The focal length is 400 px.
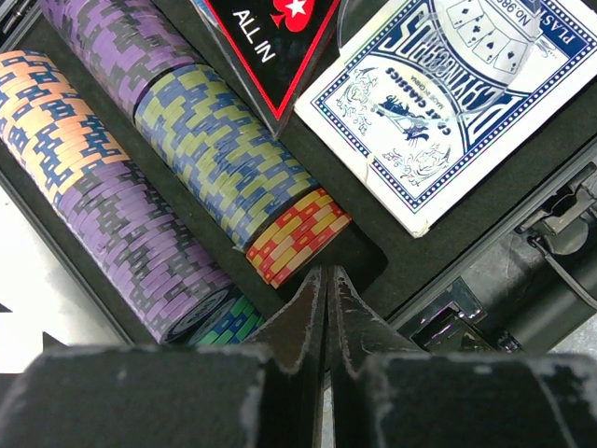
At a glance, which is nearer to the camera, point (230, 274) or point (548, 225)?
point (548, 225)

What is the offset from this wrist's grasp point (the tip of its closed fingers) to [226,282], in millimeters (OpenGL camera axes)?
(-39, -4, -11)

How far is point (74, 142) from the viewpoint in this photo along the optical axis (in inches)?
6.59

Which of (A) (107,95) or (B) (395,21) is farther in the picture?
(A) (107,95)

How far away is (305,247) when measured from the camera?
137mm

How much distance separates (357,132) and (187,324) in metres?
0.097

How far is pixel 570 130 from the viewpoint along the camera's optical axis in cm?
12.6

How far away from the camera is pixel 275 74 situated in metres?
0.146

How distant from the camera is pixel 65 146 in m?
0.167

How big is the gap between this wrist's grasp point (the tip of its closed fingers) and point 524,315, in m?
0.085

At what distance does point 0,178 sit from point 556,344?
0.256 meters

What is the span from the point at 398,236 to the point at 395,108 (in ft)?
0.146

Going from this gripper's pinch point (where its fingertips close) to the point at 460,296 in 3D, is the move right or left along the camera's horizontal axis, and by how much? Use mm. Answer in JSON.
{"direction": "right", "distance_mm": 47}

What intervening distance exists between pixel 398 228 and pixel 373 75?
0.176 ft

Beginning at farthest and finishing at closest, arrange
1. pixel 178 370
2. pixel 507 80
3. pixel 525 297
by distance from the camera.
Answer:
1. pixel 525 297
2. pixel 507 80
3. pixel 178 370

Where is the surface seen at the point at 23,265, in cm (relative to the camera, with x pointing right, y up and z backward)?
(-13.1, -2.0, -20.3)

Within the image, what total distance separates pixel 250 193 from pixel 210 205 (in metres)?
0.019

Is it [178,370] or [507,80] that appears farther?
[507,80]

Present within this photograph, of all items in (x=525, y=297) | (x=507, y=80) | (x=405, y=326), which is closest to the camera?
(x=507, y=80)

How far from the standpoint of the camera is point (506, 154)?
0.417ft

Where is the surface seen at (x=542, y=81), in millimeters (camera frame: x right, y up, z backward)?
(79, 46, -123)

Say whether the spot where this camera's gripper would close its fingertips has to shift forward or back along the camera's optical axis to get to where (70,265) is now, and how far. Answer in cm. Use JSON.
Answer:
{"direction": "forward", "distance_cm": 3.5}

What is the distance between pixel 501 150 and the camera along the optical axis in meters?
0.127

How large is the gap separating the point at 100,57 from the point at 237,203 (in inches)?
3.16

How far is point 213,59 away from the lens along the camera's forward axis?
0.164 metres

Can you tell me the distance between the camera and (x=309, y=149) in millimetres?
152

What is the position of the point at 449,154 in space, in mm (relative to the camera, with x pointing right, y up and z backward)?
(51, 23, -132)
